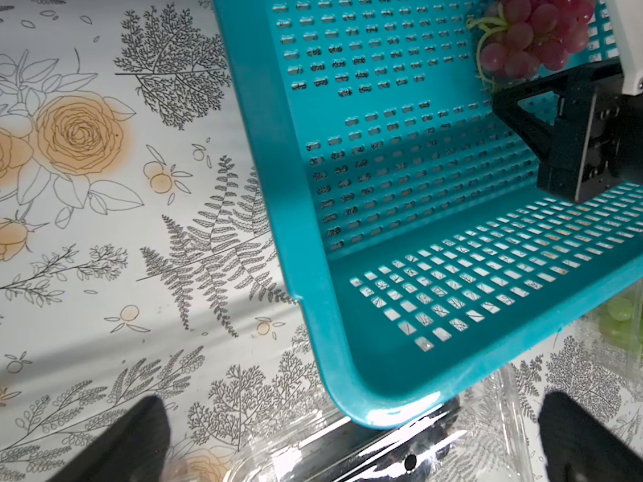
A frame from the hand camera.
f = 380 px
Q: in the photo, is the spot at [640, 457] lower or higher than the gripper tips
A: The spot at [640, 457] is lower in the photo.
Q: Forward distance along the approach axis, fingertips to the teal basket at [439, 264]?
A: Close to 0.126m.
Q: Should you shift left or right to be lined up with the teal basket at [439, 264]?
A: It's right for the teal basket at [439, 264].
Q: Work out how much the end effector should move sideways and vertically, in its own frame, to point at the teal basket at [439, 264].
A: Shift 0.055m right and 0.052m down.
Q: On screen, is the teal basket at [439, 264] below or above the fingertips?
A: The teal basket at [439, 264] appears above the fingertips in the picture.
